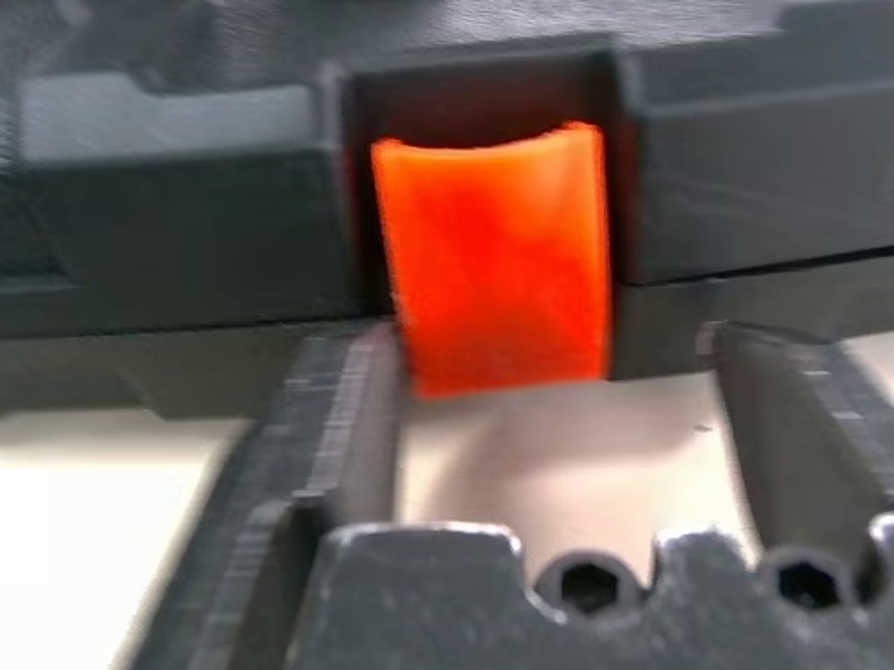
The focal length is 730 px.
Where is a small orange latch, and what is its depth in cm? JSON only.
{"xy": [494, 230], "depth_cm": 9.3}
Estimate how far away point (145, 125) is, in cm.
8.8
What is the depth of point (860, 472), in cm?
6.6
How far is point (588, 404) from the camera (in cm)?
12.6
